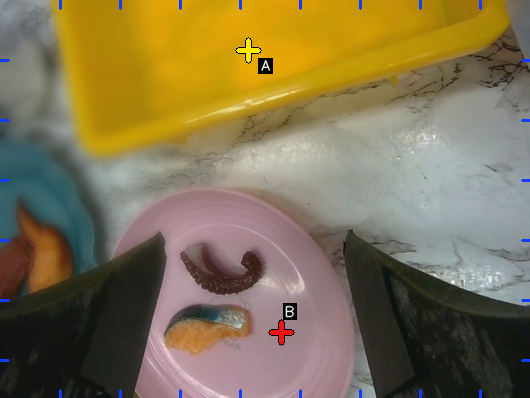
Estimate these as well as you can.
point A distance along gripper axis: 15 cm
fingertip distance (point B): 12 cm
